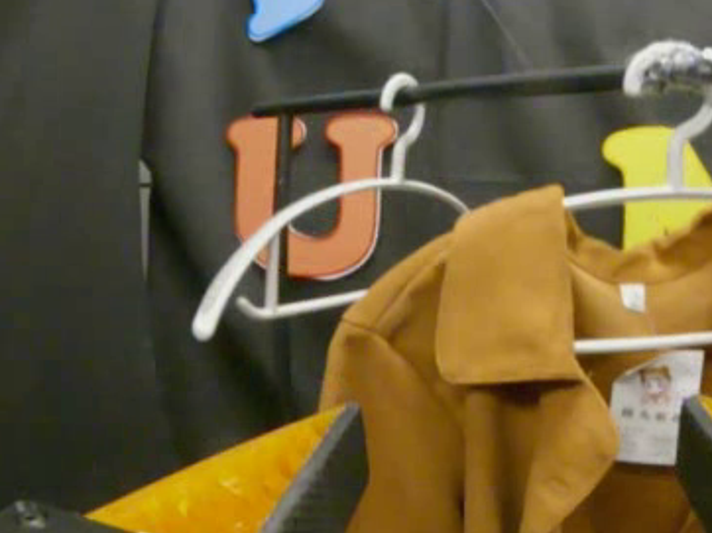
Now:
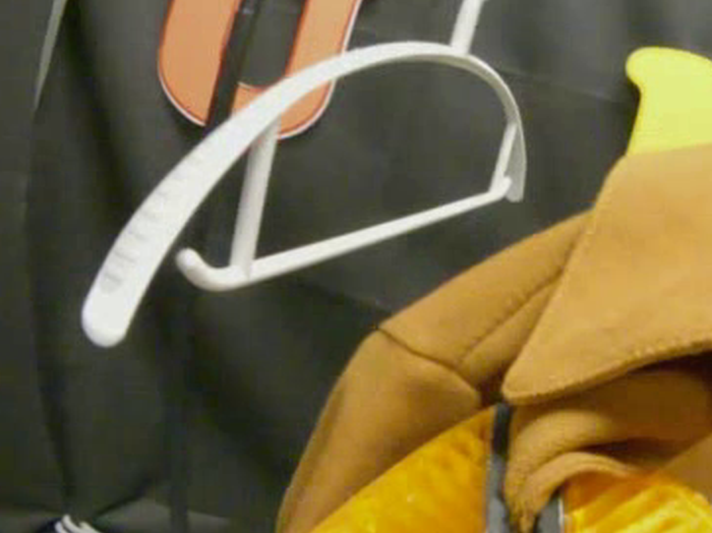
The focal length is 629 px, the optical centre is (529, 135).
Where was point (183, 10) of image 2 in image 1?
[245, 189]
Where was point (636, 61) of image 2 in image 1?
[610, 145]
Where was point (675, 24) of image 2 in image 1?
[637, 105]
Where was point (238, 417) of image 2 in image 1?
hidden
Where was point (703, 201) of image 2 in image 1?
[484, 240]
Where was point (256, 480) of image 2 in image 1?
out of view
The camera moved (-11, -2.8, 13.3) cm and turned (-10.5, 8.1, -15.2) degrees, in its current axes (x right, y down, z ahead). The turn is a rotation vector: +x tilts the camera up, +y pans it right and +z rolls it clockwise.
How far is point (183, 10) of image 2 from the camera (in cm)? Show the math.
In image 1: (245, 189)
Lens distortion: too large to triangulate
Depth by eye: about 71.0 cm
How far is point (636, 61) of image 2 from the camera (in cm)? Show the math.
In image 1: (610, 145)
Lens distortion: too large to triangulate
Depth by eye: about 67.6 cm
